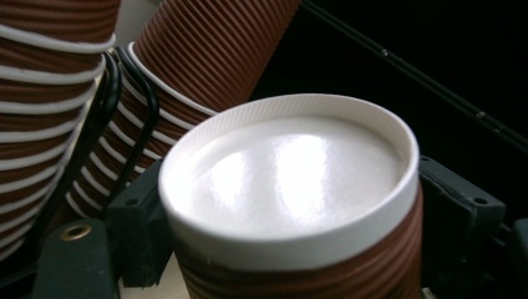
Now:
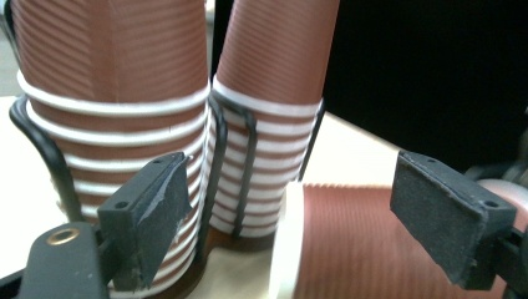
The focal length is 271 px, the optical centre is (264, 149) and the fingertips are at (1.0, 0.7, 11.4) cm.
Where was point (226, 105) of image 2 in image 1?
[131, 76]
